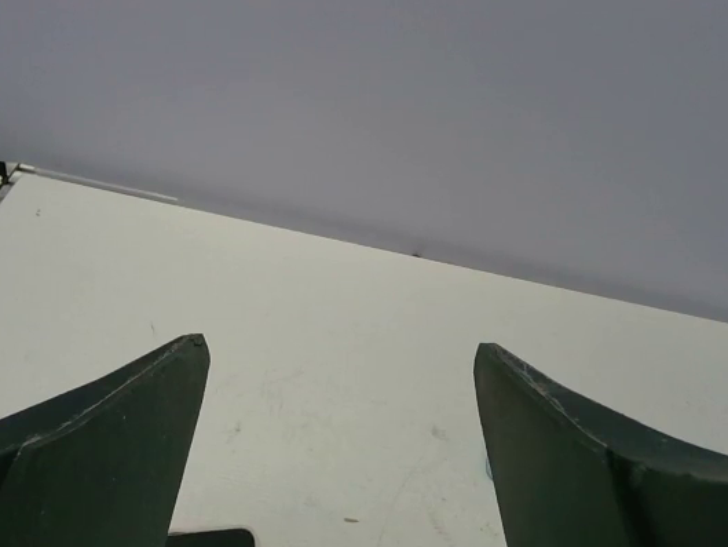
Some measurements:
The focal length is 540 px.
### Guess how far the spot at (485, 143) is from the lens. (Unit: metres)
Approximately 0.630 m.

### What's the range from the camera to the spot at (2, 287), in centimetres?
Approximately 50.4 cm.

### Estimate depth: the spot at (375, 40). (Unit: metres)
Approximately 0.547 m.

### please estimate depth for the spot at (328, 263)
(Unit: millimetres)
Approximately 661 mm.

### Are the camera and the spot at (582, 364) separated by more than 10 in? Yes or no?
Yes.

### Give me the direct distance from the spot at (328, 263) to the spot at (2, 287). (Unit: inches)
Approximately 13.4 in.

